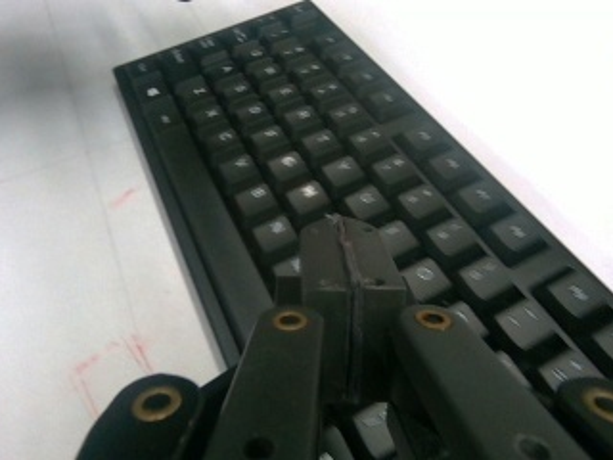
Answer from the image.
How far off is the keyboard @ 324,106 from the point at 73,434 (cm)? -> ~16.6cm
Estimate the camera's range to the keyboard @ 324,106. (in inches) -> ~7.8in
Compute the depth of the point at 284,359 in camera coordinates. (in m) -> ~0.061m
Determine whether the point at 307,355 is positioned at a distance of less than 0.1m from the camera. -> yes
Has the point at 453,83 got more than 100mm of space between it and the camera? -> yes
